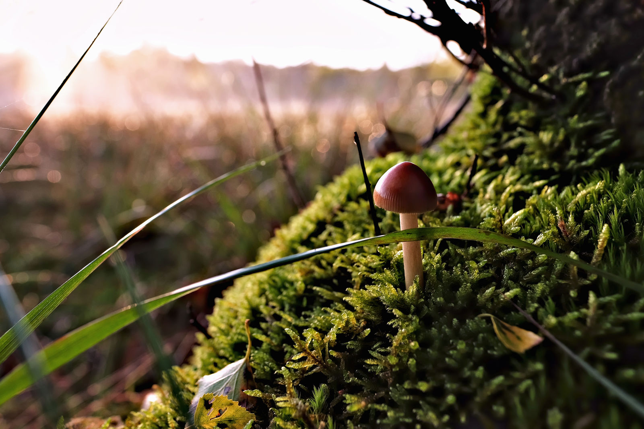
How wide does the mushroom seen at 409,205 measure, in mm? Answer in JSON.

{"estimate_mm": 31}

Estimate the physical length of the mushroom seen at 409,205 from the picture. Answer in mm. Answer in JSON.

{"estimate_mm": 64}

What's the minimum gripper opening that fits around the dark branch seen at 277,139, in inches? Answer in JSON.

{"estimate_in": 0.2}

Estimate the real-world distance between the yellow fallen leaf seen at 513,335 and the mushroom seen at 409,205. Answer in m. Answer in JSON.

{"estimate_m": 0.078}

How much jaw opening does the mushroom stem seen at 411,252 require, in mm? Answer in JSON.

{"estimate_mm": 10}

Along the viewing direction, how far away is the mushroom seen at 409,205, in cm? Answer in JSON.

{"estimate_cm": 23.6}

